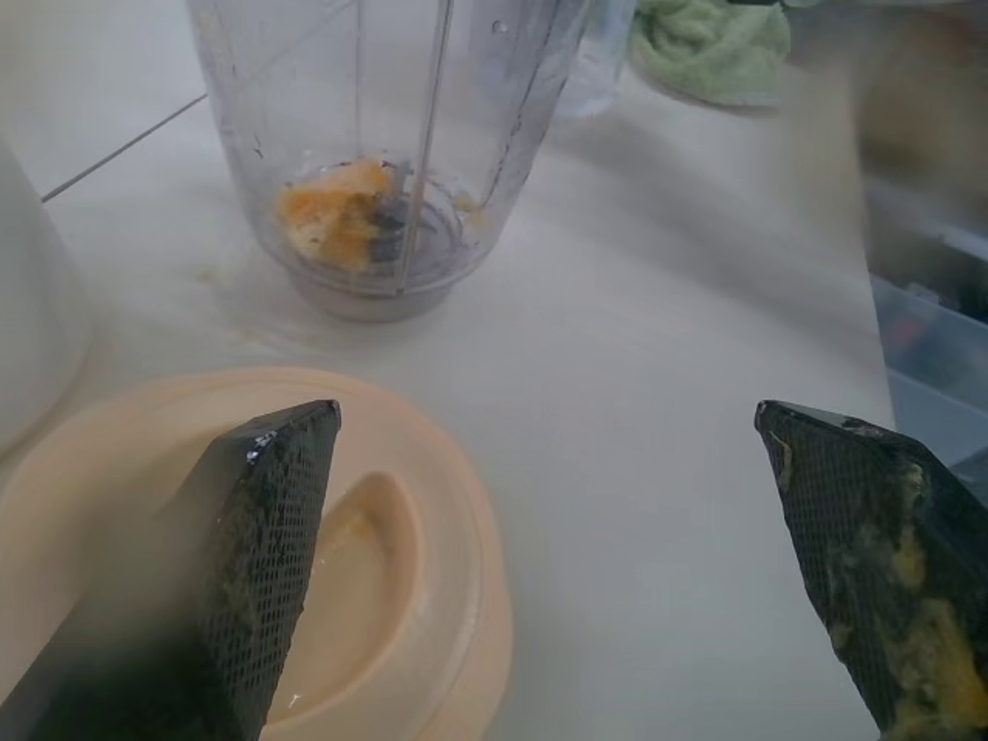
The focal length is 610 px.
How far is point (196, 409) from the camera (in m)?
0.173
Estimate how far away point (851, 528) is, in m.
0.073
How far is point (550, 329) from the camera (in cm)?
25.7
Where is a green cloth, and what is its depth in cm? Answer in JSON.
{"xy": [718, 53], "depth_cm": 44.5}
